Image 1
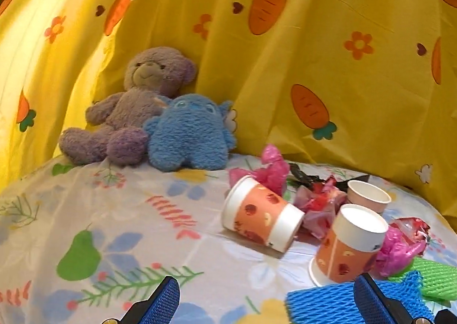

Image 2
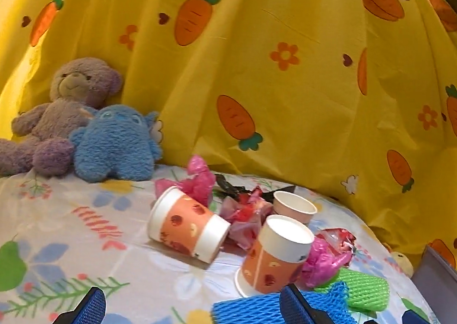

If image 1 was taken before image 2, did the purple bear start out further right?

yes

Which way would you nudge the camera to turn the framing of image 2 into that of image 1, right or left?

left

